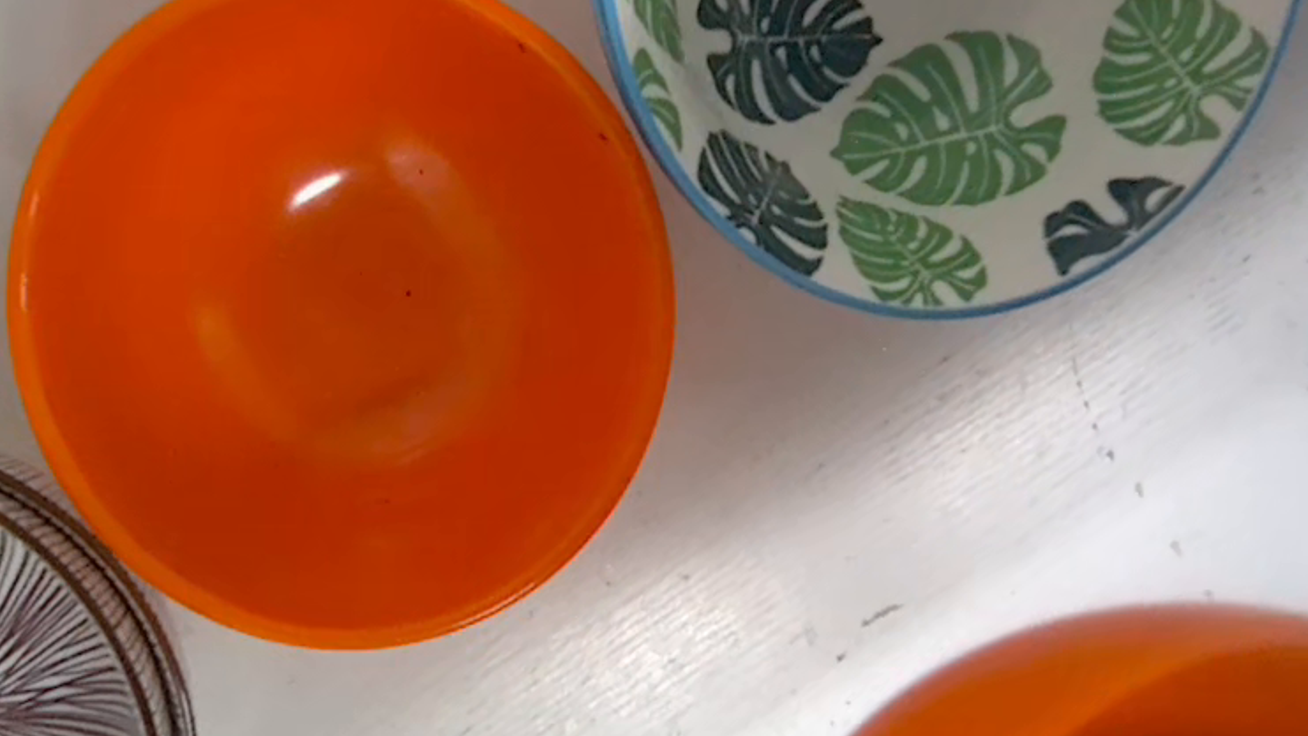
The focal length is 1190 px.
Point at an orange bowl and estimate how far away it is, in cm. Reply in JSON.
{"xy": [336, 233], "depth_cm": 23.3}
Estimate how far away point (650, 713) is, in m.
0.28
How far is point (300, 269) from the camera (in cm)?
23.3
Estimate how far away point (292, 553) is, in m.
0.22
